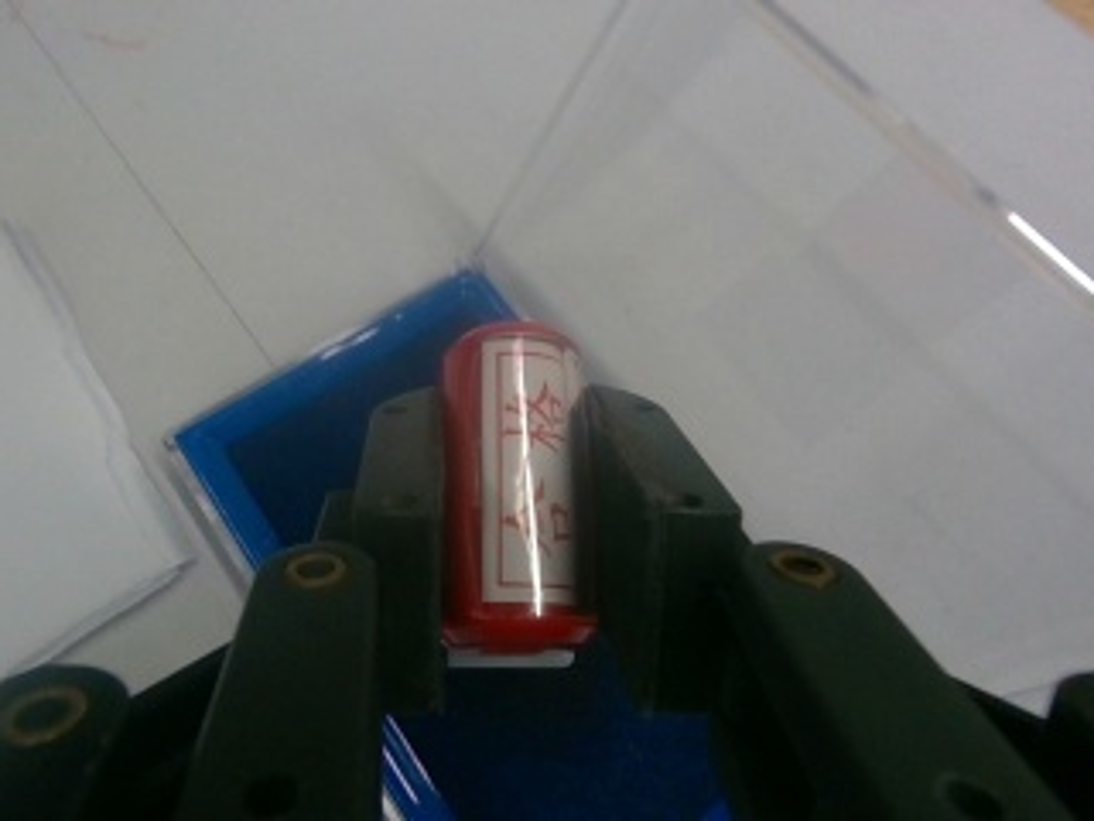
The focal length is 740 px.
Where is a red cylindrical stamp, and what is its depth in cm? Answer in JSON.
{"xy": [511, 367], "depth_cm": 9.6}
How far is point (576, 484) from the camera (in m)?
0.093
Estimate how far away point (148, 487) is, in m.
0.170
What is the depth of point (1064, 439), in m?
0.194
